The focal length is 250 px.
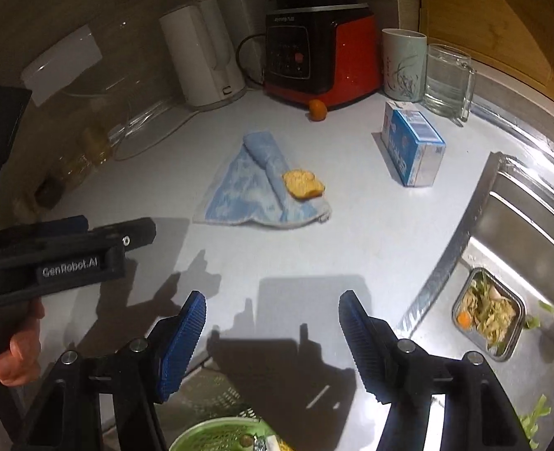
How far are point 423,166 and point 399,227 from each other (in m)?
0.08

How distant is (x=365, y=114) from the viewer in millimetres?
391

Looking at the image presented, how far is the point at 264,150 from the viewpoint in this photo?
331 millimetres

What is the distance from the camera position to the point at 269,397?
170 millimetres

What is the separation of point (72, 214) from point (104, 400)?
14.92 inches

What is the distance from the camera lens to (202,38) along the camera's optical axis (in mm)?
381

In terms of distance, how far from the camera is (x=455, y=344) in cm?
16.4

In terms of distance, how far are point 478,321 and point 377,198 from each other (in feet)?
0.57

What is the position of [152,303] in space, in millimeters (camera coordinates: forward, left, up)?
(243, 135, -83)

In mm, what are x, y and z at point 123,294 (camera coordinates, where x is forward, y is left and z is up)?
(255, 182, -81)

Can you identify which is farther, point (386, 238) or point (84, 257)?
point (386, 238)

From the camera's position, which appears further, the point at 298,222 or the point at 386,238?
the point at 298,222

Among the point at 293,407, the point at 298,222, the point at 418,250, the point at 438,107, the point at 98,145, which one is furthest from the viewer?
the point at 98,145

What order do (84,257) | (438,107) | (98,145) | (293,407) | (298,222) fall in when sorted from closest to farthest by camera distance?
(84,257), (293,407), (298,222), (438,107), (98,145)

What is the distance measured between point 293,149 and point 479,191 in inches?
10.58

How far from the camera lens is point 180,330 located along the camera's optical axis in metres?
0.08

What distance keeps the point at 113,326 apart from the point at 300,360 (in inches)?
8.30

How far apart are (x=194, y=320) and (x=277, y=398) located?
0.12 m

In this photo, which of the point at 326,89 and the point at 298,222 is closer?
the point at 298,222

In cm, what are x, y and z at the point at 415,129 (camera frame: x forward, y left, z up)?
(23.7, -15.4, 10.6)

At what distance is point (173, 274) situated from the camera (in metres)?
0.26

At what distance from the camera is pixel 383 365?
68mm

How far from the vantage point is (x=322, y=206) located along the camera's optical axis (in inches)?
10.73
